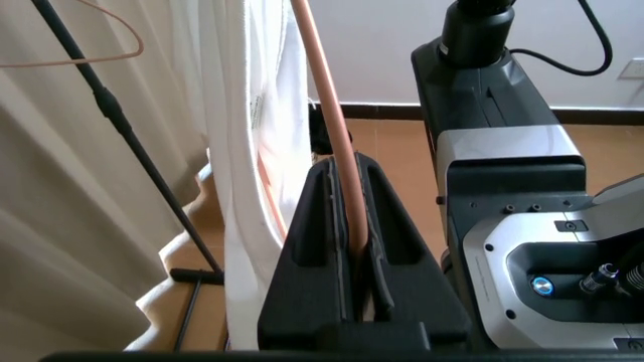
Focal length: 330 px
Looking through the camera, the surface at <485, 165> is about 14.0 in away.
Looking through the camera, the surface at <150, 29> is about 40.9 in away.
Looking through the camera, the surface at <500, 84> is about 16.9 in away.
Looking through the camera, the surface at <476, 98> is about 16.6 in away.
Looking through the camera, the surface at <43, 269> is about 27.5 in away.
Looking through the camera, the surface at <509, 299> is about 10.6 in away.
